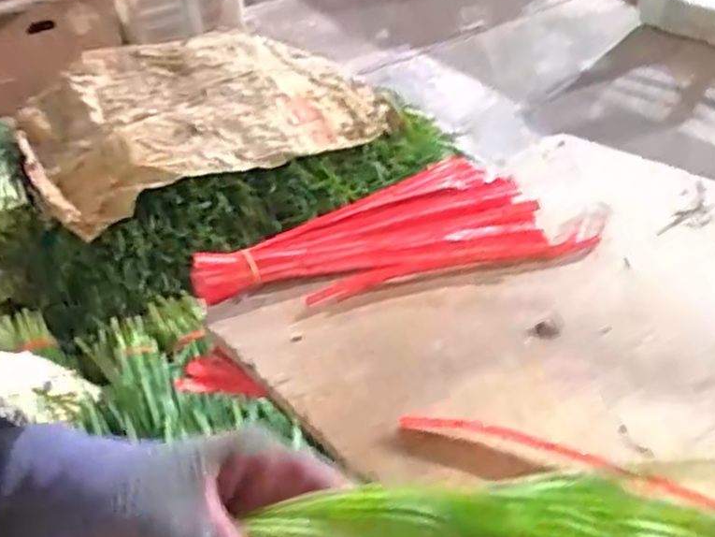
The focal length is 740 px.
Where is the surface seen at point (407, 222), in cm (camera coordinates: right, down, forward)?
(4.9, -4.6, 73.0)

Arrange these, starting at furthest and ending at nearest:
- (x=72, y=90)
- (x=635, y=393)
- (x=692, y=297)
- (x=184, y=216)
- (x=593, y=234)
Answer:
1. (x=72, y=90)
2. (x=184, y=216)
3. (x=593, y=234)
4. (x=692, y=297)
5. (x=635, y=393)

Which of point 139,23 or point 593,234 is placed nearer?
point 593,234

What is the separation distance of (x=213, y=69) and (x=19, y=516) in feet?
4.241

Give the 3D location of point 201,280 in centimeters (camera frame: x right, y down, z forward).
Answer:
(-14.3, 1.1, 68.1)

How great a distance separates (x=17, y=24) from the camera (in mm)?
1805

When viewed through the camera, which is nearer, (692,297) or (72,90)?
(692,297)

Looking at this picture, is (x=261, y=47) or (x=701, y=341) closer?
(x=701, y=341)

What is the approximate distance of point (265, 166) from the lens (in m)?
1.300

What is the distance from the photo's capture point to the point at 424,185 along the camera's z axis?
2.521 ft

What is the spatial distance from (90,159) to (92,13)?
0.758m

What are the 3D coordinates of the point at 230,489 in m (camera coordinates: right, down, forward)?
(-0.050, 0.087, 0.293)

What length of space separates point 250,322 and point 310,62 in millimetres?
1031

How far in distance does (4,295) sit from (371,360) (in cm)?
86.5

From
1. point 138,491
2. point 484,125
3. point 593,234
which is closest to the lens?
point 138,491

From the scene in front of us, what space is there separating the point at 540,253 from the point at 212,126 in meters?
0.791

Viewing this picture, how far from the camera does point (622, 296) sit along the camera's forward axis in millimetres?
643

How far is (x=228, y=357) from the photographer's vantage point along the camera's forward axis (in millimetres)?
630

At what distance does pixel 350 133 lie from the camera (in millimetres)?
1416

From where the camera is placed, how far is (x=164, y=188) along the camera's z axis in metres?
1.180

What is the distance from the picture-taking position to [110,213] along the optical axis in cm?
116.5

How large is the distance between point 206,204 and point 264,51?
50.0 cm

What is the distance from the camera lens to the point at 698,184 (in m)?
0.771
